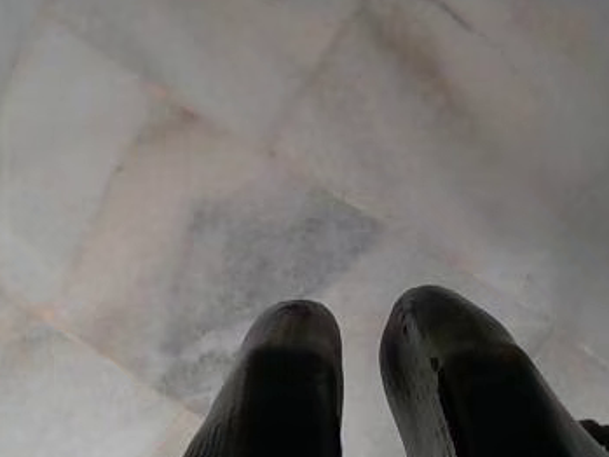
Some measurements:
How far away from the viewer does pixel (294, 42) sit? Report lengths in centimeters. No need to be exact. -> 71
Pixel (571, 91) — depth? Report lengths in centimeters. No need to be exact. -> 67
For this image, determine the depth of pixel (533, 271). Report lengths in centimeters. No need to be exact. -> 65
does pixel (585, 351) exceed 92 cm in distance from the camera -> No.
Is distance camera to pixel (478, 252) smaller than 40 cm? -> No.
